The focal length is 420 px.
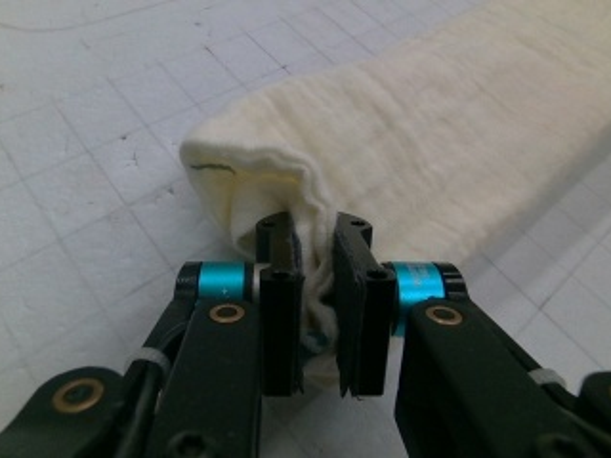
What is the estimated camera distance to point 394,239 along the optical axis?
0.116 meters

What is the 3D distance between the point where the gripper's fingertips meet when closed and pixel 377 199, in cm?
2.8

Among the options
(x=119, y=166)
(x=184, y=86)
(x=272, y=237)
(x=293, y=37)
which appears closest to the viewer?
(x=272, y=237)

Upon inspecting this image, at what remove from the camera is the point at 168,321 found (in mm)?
73

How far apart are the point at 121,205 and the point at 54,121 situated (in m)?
0.040

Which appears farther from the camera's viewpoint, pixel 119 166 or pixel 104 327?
pixel 119 166

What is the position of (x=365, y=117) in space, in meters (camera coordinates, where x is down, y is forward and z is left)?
(-0.038, 0.144, -0.020)

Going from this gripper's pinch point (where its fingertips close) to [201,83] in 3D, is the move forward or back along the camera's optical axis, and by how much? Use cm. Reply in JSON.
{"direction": "forward", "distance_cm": 3.3}

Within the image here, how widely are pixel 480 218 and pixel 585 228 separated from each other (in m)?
0.042

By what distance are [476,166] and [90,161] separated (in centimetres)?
12.9

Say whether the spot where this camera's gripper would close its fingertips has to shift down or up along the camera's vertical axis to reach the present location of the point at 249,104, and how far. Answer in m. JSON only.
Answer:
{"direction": "up", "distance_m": 0.045}

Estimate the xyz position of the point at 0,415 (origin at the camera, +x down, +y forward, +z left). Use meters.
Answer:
(0.040, 0.084, 0.066)

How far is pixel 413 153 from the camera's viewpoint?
0.461ft

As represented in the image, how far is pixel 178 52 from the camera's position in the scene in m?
0.153

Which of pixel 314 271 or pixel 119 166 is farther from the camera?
pixel 119 166

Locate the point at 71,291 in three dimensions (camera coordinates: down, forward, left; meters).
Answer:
(0.016, 0.100, 0.059)

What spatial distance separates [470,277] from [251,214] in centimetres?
6.8

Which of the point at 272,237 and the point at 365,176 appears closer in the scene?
the point at 272,237

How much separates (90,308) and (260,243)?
4.7 cm

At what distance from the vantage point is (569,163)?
16.5 centimetres

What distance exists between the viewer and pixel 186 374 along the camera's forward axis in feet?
0.180

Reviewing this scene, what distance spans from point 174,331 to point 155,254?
1.74 inches

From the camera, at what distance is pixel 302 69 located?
161 mm

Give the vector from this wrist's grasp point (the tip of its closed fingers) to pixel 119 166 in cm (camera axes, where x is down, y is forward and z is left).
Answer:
(-2.6, 0.8, 5.6)

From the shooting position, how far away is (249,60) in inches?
6.24

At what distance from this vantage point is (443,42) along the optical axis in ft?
0.619

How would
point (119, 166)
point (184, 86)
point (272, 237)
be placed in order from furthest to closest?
1. point (184, 86)
2. point (119, 166)
3. point (272, 237)
